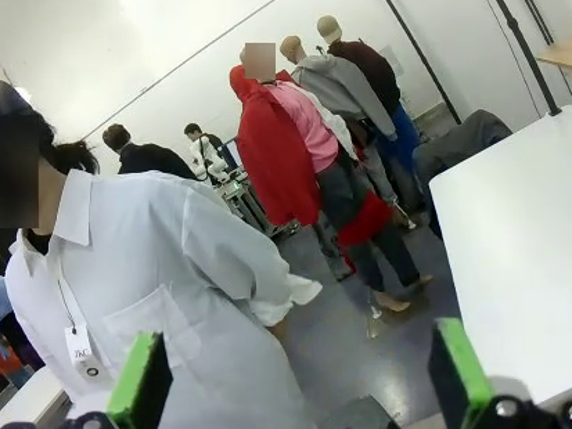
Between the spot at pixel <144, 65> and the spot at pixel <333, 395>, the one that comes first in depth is the spot at pixel <333, 395>.
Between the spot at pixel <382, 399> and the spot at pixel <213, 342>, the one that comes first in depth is the spot at pixel <213, 342>.
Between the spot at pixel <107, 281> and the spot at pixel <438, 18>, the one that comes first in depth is the spot at pixel <107, 281>.
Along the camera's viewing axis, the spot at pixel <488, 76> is 3.52 meters out.
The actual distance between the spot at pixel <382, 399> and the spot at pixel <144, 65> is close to 4.96 meters.
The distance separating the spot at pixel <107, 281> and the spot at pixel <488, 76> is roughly 3.51 meters.
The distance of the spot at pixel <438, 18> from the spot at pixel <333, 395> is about 2.76 meters.
